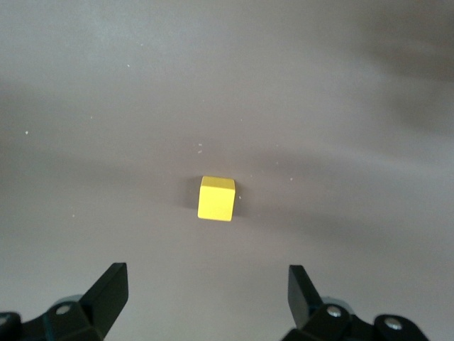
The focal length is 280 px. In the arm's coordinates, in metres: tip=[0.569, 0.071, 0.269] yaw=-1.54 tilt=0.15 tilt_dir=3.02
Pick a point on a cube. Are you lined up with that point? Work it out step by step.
Cube: at (216, 198)
Where the gripper would land: (223, 165)
Offset right in the image ≈ -0.009 m
Offset up in the image ≈ -0.037 m
Image right, in the arm's axes = (cos(yaw), sin(yaw)) = (cos(-1.54), sin(-1.54)) = (0.031, -1.000)
Image up, in the arm's axes = (-sin(yaw), cos(yaw)) = (1.000, 0.031)
Move = offset right × image right + offset up × image up = -0.009 × (0.031, -1.000) + (-0.037) × (1.000, 0.031) = (-0.037, 0.008) m
Target = tip + move = (0.569, 0.071) + (-0.037, 0.008) = (0.532, 0.079) m
Length of the move = √((-0.037)² + 0.008²) = 0.038 m
Lined up (within 0.02 m)? 0.038 ≥ 0.02, so no
